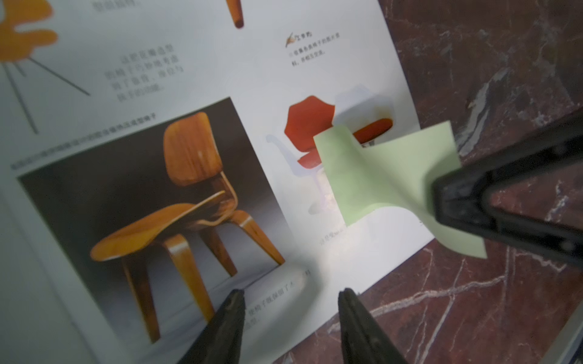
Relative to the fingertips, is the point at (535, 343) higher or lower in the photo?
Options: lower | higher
lower

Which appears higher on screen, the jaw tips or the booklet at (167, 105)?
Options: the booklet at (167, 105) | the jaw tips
the booklet at (167, 105)

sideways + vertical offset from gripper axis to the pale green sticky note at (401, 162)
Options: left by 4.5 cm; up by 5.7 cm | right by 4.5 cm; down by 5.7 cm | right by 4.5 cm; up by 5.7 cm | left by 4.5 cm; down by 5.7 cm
right by 4.5 cm; up by 5.7 cm

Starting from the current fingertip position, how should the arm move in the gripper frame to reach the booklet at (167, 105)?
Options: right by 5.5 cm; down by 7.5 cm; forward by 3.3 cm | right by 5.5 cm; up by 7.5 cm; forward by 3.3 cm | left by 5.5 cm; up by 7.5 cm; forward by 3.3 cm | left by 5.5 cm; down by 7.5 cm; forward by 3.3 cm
left by 5.5 cm; up by 7.5 cm; forward by 3.3 cm

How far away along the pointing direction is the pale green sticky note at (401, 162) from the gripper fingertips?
1.4 cm

